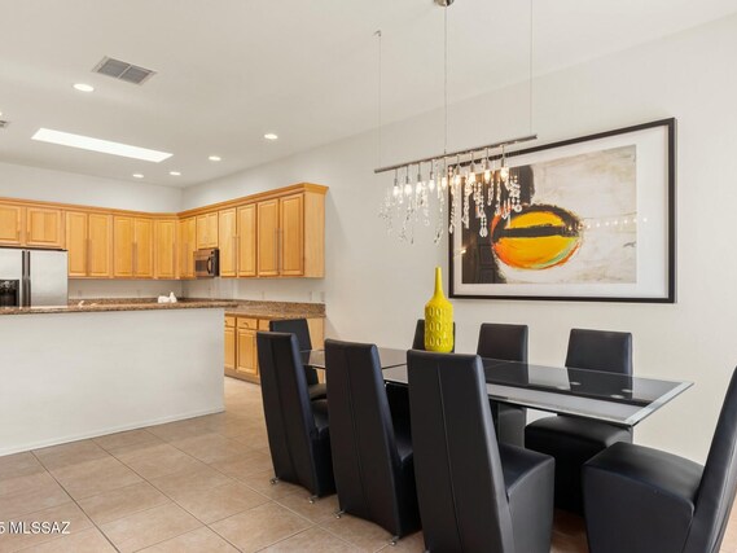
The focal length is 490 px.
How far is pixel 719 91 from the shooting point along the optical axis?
3.19 meters

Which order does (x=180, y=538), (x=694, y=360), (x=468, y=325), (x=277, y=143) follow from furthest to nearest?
(x=277, y=143) → (x=468, y=325) → (x=694, y=360) → (x=180, y=538)

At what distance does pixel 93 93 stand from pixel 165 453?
3110 millimetres

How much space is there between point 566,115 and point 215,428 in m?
3.93

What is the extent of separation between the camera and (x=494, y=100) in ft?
14.1

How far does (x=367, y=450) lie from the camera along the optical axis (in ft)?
8.04

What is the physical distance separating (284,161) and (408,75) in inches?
115

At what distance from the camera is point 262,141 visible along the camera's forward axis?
578 cm

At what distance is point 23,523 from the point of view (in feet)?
8.57

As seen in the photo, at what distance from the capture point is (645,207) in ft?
11.3

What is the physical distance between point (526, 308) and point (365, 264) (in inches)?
76.6

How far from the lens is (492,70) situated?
3.90m

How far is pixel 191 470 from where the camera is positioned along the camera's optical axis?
3348mm

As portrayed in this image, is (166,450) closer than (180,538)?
No

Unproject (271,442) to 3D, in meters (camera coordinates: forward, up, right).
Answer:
(3.13, -1.05, -0.62)

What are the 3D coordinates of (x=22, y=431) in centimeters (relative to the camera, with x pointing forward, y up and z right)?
(379, -119, -265)

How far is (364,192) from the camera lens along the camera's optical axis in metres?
5.46

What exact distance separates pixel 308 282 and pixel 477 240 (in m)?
2.54

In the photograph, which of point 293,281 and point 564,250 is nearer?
point 564,250

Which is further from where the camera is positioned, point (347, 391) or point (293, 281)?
point (293, 281)

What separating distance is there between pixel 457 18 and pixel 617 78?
1353 mm

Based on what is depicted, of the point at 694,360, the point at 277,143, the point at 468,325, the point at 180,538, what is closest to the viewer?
the point at 180,538

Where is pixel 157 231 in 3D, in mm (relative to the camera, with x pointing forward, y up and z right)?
(8024, 738, -3430)
